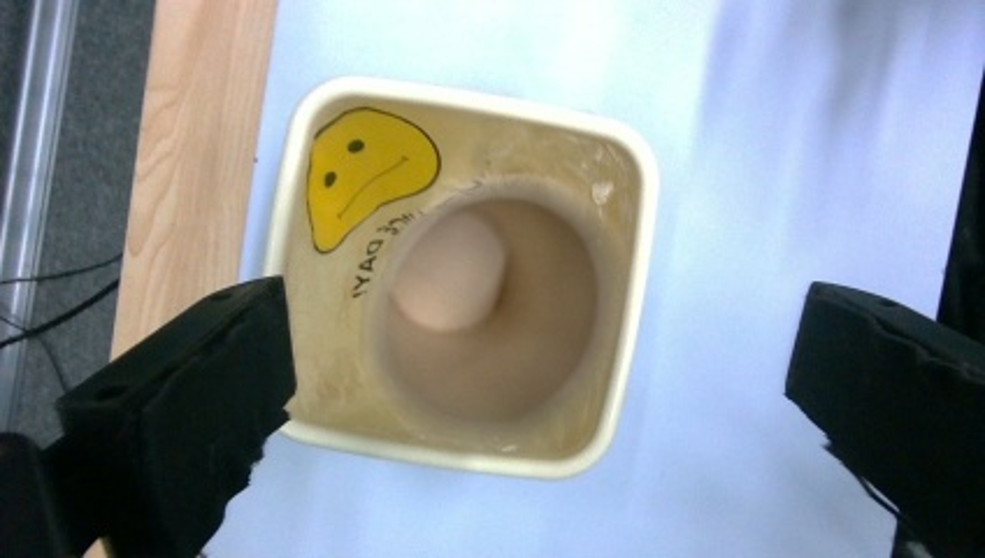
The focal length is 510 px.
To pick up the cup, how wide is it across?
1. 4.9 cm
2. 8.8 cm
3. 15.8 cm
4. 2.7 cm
3
